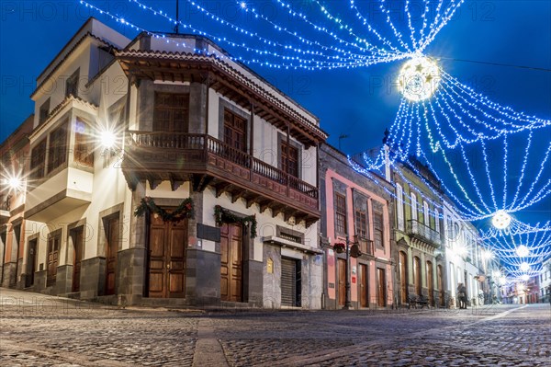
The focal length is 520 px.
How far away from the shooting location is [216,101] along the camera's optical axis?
17.2m

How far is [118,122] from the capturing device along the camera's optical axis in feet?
56.2

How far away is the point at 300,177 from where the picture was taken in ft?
69.6

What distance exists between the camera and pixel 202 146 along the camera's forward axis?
51.1ft

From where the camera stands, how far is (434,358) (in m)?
4.33

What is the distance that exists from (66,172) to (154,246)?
4438mm

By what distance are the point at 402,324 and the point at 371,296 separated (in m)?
15.5

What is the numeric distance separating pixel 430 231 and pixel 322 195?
578 inches

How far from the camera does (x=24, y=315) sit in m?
9.91

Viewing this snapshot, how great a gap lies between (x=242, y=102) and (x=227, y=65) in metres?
2.00

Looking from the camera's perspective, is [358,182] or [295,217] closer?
[295,217]

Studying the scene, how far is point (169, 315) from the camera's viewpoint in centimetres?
1176

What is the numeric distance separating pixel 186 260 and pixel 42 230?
9185mm

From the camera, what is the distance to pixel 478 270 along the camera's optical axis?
54.0 meters

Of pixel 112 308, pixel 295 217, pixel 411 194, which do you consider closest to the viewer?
pixel 112 308

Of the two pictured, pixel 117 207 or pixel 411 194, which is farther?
pixel 411 194

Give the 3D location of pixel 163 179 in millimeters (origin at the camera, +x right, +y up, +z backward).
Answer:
(-3350, 110, -15711)

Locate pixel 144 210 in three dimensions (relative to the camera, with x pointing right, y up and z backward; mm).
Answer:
(-3836, -781, -15336)

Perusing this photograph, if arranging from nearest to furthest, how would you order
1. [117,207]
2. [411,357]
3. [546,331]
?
1. [411,357]
2. [546,331]
3. [117,207]

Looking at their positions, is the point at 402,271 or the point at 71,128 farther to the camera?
the point at 402,271

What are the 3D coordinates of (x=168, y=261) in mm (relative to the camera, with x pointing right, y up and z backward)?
(-3181, -2321, -15555)

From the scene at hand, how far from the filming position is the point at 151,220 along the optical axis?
15.7 m

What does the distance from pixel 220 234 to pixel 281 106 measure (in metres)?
5.47
